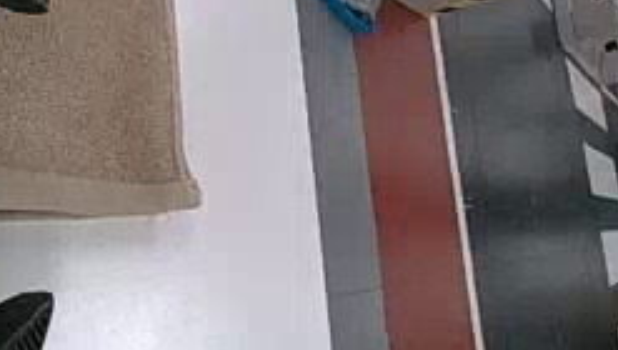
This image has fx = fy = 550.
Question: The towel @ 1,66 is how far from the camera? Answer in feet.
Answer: The distance from the camera to the towel @ 1,66 is 0.7 ft.

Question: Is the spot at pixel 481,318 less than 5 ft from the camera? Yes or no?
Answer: no

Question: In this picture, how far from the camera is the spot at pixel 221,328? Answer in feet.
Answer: Measured from the camera, the spot at pixel 221,328 is 1.0 ft away.

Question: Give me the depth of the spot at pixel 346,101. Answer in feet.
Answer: The distance from the camera to the spot at pixel 346,101 comes out to 6.9 ft.

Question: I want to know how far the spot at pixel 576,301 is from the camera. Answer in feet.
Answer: As far as I can tell, the spot at pixel 576,301 is 14.7 ft from the camera.

